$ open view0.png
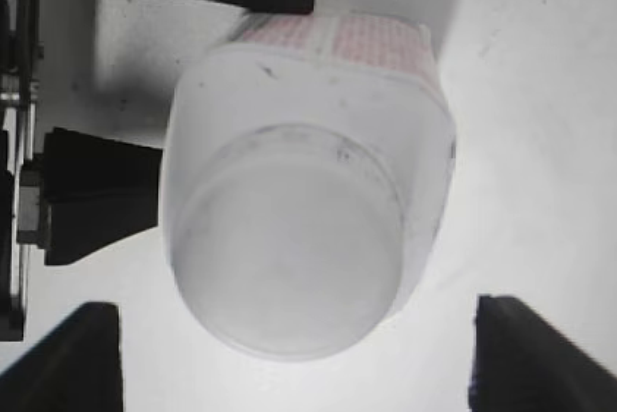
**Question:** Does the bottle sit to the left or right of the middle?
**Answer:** right

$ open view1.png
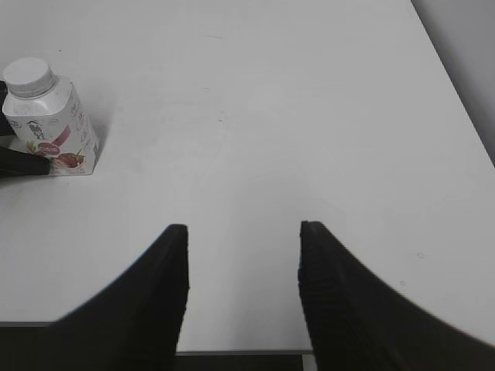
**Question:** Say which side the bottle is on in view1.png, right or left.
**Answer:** left

